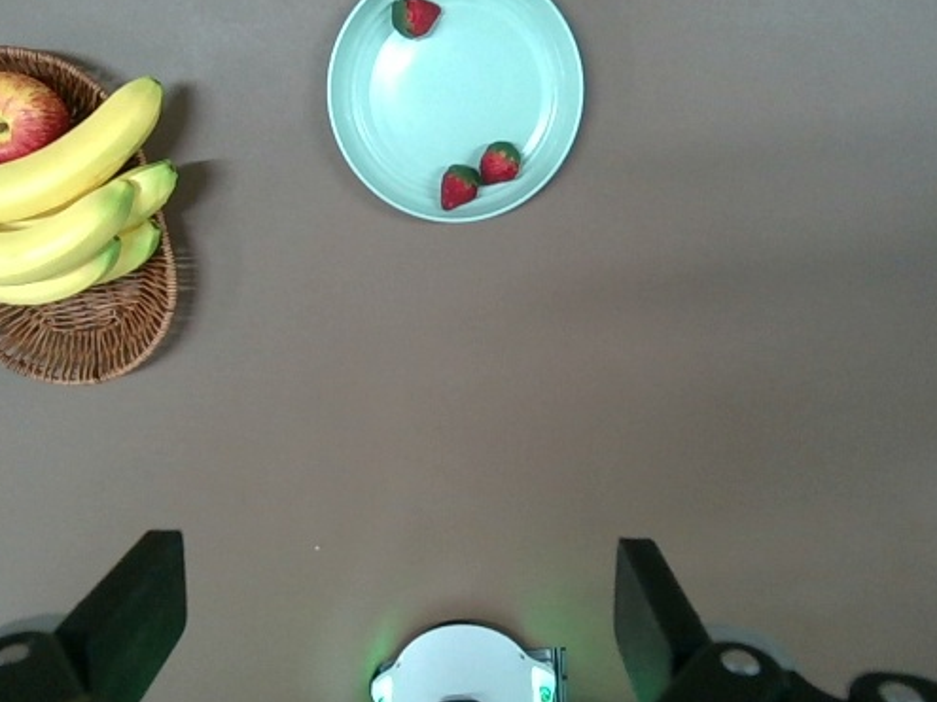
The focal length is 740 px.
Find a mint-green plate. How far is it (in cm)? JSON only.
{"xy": [417, 105], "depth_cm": 59.1}
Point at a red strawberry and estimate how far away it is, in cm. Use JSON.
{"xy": [413, 14], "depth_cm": 54.6}
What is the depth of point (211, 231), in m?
0.626
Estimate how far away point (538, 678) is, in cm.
73.0
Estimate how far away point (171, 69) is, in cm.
58.7
